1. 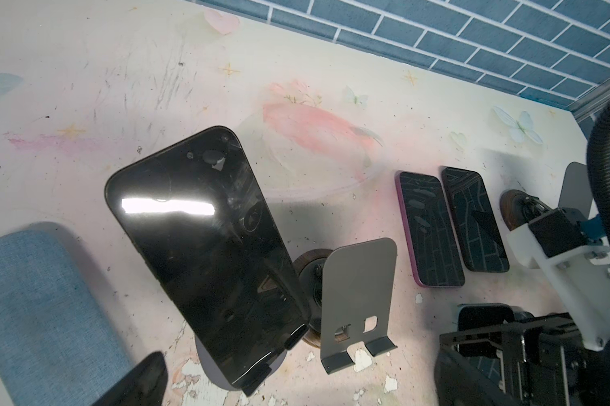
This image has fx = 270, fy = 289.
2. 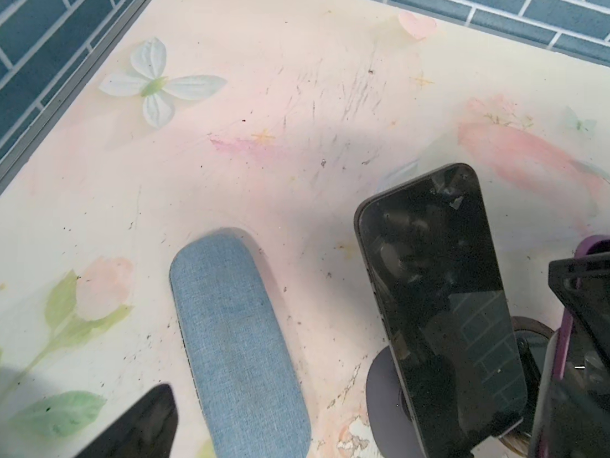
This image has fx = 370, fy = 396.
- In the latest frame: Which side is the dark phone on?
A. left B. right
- B. right
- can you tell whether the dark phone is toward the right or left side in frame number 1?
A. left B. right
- A. left
